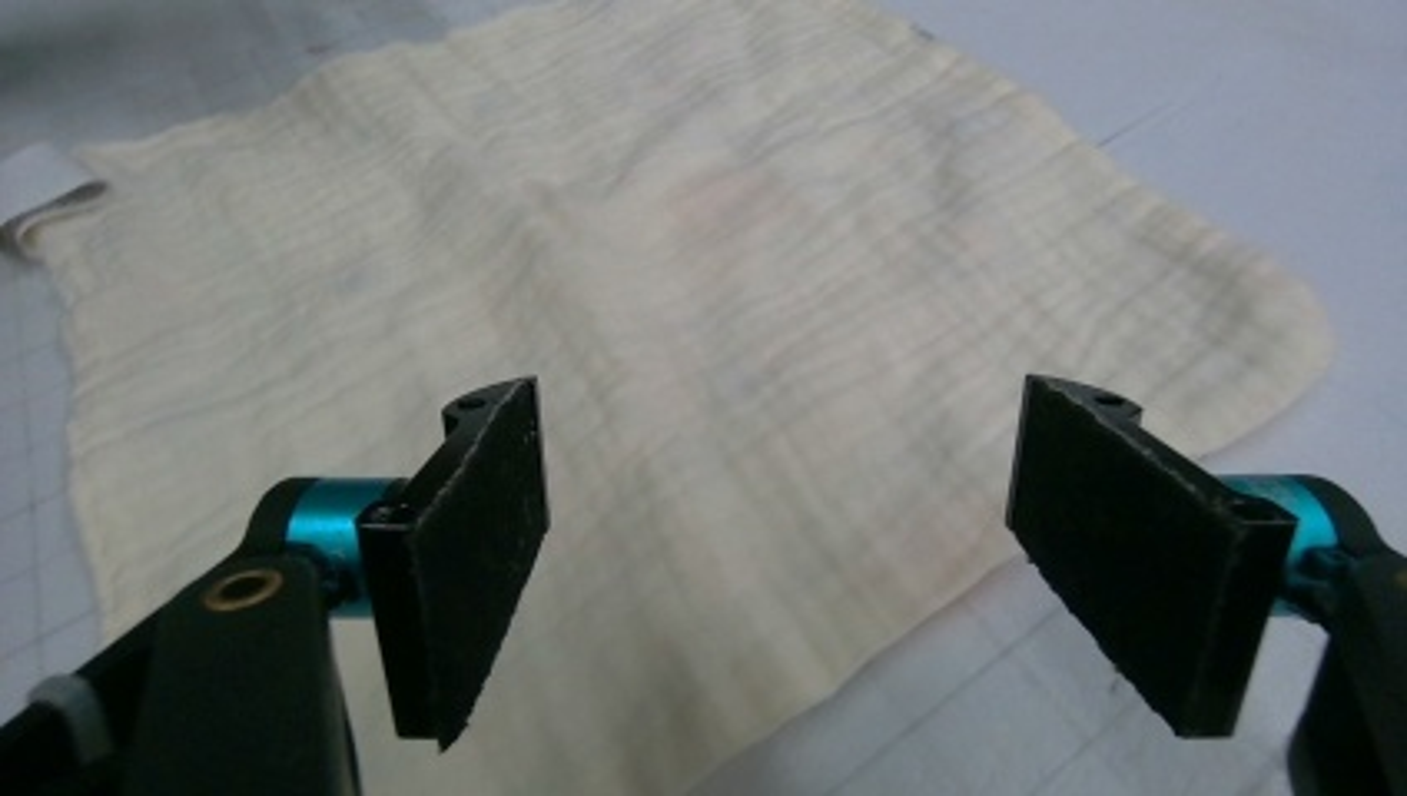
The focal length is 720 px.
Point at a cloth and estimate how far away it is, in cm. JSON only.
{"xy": [711, 207], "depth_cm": 22.0}
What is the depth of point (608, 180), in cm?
23.1
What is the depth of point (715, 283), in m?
0.200
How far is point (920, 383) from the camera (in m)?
0.175
